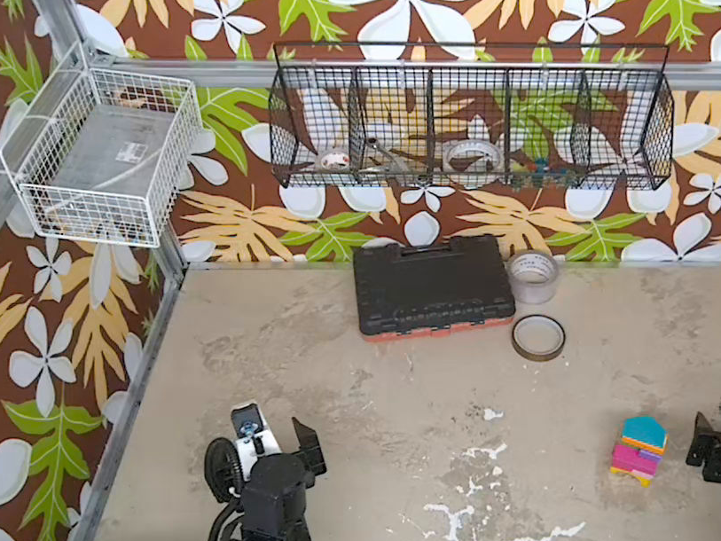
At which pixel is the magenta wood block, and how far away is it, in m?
(623, 458), 0.917 m
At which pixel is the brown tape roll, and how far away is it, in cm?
(533, 338), 111.7 cm
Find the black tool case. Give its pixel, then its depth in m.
(403, 292), 1.134 m
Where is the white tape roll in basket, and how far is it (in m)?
(467, 153), 1.007 m
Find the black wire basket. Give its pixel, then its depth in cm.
(387, 114), 100.7 cm
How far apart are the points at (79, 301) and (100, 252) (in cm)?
9.7
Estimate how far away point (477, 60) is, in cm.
94.9
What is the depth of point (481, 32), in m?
0.916
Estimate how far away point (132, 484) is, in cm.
95.4
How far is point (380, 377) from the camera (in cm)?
107.0
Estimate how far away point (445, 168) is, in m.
0.965
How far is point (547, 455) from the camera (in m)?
0.987
